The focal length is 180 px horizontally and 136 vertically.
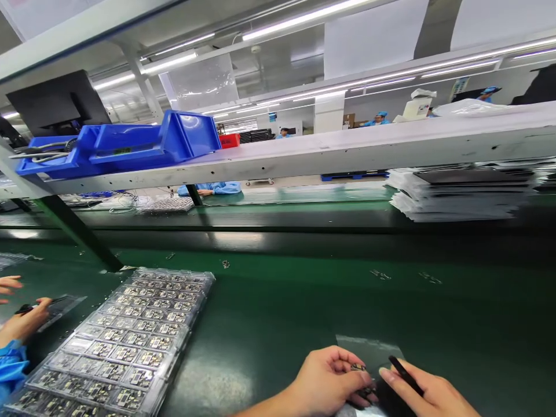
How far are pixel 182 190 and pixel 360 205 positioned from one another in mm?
1302

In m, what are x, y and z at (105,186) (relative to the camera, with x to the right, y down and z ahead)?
(-0.428, -0.075, 0.392)

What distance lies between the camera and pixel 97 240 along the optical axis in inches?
20.49

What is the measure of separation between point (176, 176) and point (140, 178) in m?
0.098

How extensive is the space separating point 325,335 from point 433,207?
0.740 metres

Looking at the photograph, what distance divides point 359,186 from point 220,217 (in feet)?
3.428

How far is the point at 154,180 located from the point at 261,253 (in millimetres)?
488

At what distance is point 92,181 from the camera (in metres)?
0.390

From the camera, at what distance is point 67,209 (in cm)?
45.4

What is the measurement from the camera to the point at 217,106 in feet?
2.772

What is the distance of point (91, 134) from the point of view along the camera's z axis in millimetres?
360

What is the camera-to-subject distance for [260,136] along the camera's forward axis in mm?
2991

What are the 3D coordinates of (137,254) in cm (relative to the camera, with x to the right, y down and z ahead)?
(-60.3, 26.6, 69.9)

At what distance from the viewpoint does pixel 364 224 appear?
0.958 m

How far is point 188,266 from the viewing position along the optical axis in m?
0.629

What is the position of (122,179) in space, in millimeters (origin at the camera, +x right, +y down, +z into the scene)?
(-363, -91, 375)

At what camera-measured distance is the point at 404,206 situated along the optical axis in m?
0.899

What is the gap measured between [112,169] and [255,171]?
16.09 inches
